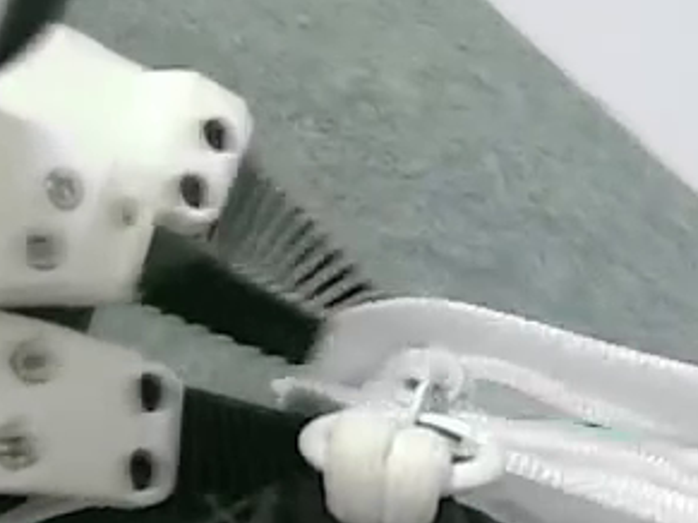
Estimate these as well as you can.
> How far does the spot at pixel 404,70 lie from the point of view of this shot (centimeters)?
55.3 cm
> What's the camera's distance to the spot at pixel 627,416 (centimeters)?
17.2 cm
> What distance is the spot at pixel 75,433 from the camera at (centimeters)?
14.6 cm
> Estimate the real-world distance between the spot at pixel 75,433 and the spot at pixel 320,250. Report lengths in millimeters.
57 mm
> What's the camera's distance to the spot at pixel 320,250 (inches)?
7.4 in
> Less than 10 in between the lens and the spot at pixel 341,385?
Yes
